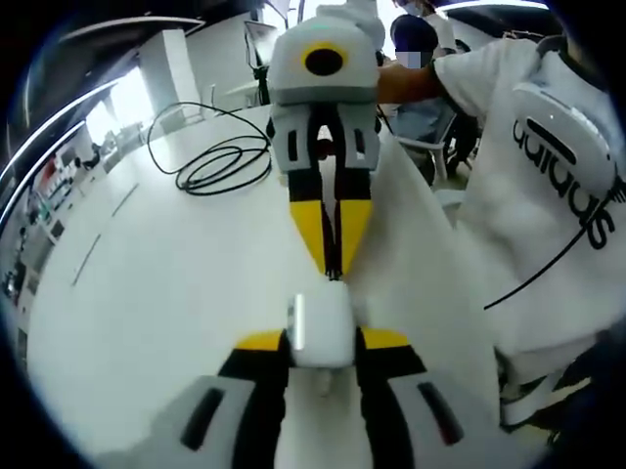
> The point at (411, 325): less than 0.06 m from camera?
A) No B) Yes
A
> Of the point at (240, 79) and the point at (298, 176), which has the smaller depth?
A) the point at (298, 176) B) the point at (240, 79)
A
> Let me check the distance from the point at (298, 176) to the point at (253, 317).
A) 0.108 m B) 0.169 m C) 0.266 m
A
> what is distance of the point at (180, 370) to the camera
A) 0.025 m B) 0.053 m C) 0.109 m D) 0.224 m
C
> How far does the camera sit from the point at (253, 317)?
A) 0.069 m B) 0.141 m
B
> Roughly how far is the point at (217, 339) from the point at (240, 79) in the actual scene?
A) 2.951 m B) 1.572 m C) 10.402 m D) 5.540 m
D
> Between the point at (197, 95) and the point at (411, 325), what's the distance?
A) 5.162 m B) 3.530 m
A
